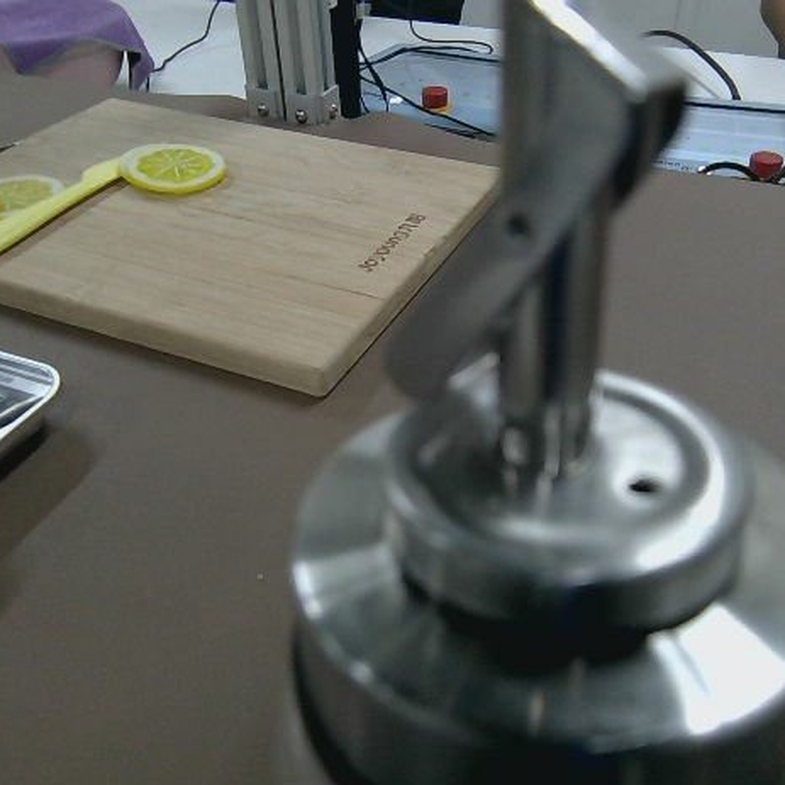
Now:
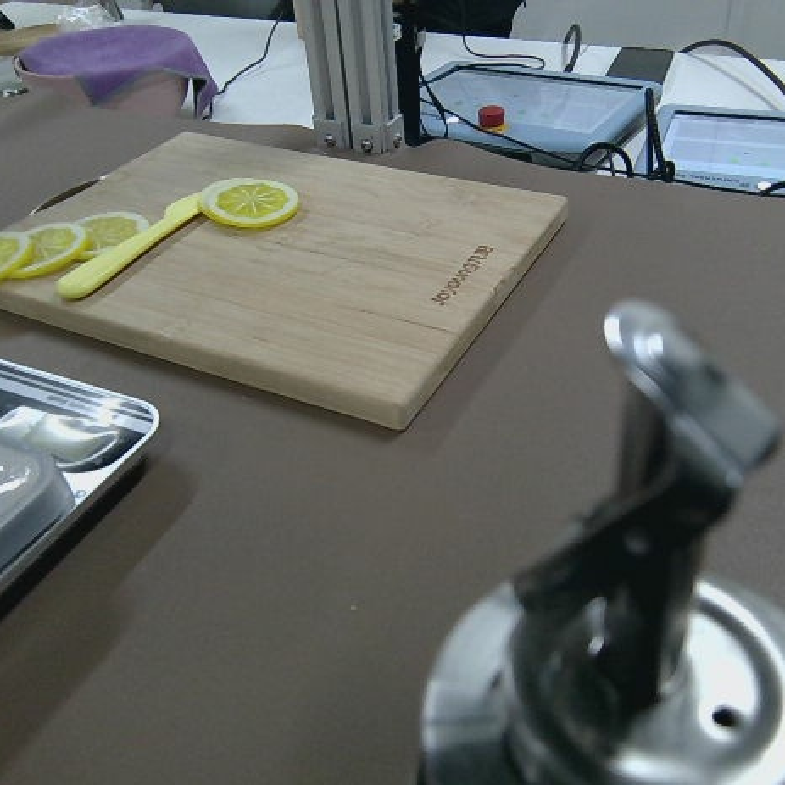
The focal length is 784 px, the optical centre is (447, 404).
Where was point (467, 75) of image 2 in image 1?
[412, 58]
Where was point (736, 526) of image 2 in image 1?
hidden
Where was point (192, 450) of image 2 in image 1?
[97, 416]
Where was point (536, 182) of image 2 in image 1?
[473, 154]
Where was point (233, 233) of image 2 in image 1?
[153, 197]
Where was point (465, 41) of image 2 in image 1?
[412, 26]
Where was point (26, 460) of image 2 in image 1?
out of view
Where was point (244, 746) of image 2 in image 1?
[134, 721]
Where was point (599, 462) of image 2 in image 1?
hidden
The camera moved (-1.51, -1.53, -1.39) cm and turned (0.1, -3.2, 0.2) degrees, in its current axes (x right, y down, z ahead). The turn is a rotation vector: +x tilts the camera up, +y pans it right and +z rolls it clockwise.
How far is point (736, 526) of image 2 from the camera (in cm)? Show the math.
Same point in image 1: hidden, so can't triangulate
Estimated depth ≈ 32.3 cm
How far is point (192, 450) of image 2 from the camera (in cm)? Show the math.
Same point in image 1: (97, 416)
Lens distortion: small
Corrected for the turn = (97, 416) rotated by (-0.1, 3.2, -0.2) degrees = (148, 418)
Parallax in x = 148 - 192 = -44 px
Pixels from centre = 148 - 447 = -299 px
Depth = (focal length · move right - pixels from centre · move ahead) / parallax = (784 · (-1.51) - (-299) · (-1.39)) / (-44) = (-1183.84 - 415.61) / (-44) = -1599.45 / (-44) = 36.4 cm
